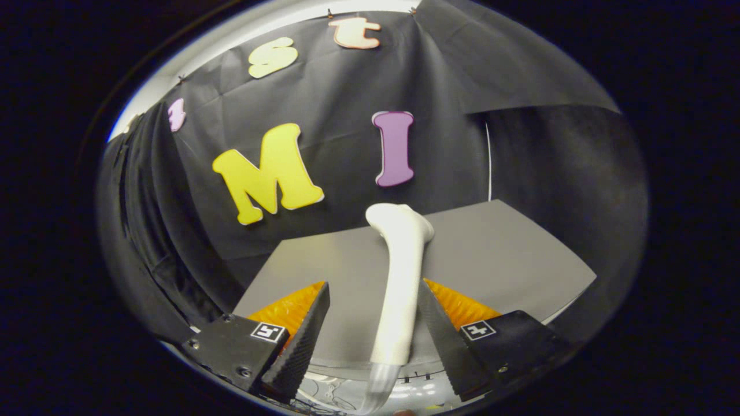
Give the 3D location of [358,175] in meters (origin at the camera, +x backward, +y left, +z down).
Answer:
(-0.610, 0.055, -0.135)

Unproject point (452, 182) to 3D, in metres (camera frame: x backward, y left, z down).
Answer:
(-0.655, -0.293, -0.120)

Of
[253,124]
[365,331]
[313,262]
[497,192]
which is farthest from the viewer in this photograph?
[497,192]

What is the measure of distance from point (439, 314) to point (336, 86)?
2.185ft

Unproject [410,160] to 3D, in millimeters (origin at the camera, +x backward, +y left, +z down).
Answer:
(-618, -123, -200)

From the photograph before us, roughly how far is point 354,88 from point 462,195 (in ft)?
1.980

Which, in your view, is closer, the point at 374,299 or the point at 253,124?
the point at 374,299

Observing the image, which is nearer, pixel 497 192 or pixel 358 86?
pixel 358 86

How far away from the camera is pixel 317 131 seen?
1.700 feet

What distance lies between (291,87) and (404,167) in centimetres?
52.0

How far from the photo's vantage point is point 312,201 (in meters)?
0.610

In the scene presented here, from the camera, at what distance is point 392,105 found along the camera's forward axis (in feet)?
1.700

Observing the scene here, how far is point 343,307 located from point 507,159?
623 mm

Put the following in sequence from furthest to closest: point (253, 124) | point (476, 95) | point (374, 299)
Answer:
1. point (253, 124)
2. point (476, 95)
3. point (374, 299)

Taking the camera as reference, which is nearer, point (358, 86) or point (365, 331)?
point (365, 331)

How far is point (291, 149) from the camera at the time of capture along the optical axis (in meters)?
0.518

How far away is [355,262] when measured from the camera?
28.2 cm

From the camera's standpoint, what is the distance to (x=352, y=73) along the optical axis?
44.2cm

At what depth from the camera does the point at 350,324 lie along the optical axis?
16.5 cm

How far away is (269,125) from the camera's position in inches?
18.29

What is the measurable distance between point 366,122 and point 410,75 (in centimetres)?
27.0

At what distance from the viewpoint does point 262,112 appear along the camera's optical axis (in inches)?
17.28

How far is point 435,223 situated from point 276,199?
0.514 meters
